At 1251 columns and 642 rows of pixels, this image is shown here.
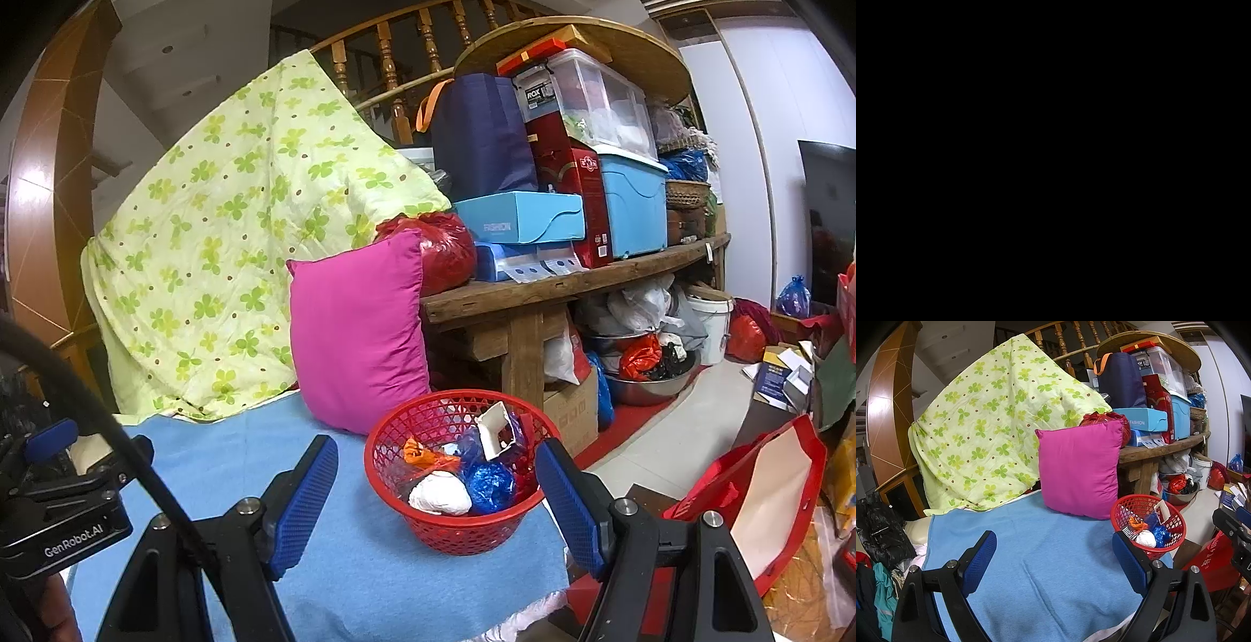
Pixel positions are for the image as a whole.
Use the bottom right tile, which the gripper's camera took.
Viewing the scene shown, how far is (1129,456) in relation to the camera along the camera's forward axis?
516 millimetres

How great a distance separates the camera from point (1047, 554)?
18.60 inches

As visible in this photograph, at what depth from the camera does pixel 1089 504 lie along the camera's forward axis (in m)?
0.54

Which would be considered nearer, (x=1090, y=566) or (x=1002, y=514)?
(x=1090, y=566)

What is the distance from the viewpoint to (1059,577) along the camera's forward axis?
0.38 meters

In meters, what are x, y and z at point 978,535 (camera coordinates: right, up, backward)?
(-0.351, -0.215, -0.625)

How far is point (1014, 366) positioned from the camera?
0.80 meters

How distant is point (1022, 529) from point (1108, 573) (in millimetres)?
388

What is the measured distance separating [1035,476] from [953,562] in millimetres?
1007

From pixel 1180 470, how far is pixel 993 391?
1619 millimetres

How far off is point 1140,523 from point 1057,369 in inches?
40.81

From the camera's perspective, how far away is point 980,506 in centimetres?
92.2

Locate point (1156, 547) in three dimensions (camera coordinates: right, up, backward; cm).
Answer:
(27.8, -15.3, -31.3)

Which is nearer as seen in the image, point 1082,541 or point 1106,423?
point 1106,423

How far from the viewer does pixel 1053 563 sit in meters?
0.43

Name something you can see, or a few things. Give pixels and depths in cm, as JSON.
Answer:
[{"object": "blue blanket", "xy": [1041, 556], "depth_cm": 46.8}]

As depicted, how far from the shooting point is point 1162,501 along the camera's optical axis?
0.35m

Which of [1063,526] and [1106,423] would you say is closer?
[1106,423]
